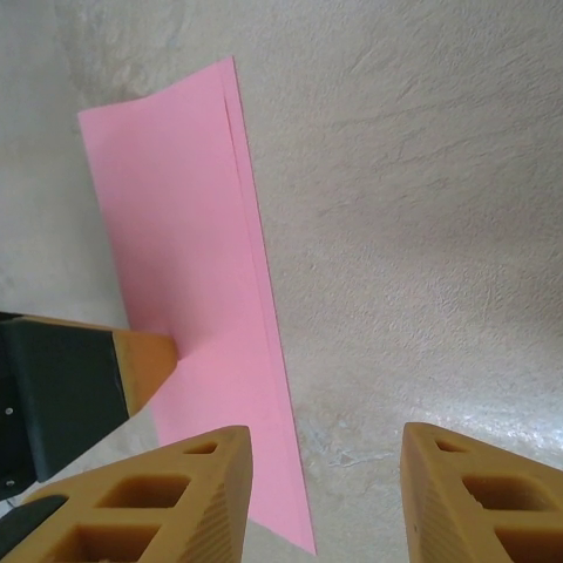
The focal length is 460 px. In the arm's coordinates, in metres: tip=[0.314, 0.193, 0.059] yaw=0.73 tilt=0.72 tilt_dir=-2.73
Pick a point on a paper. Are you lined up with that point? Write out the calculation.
Paper: at (167, 151)
Spot straight below the gripper: (440, 365)
Offset right in the picture ≈ -0.127 m
Offset up in the picture ≈ 0.059 m
Picture right, in the arm's axes = (cos(yaw), sin(yaw)) = (cos(0.73), sin(0.73)) = (0.745, 0.667)
Picture up, in the arm's axes = (-sin(yaw), cos(yaw)) = (-0.667, 0.745)
Move = offset right · picture right + offset up · picture up = -0.127 · (0.745, 0.667) + 0.059 · (-0.667, 0.745) = (-0.134, -0.041) m
Goal = tip + move = (0.314, 0.193) + (-0.134, -0.041) = (0.180, 0.152) m
Length of the move = √((-0.134)² + (-0.041)²) = 0.140 m
Lined up (within 0.02 m)? 0.140 ≥ 0.02, so no
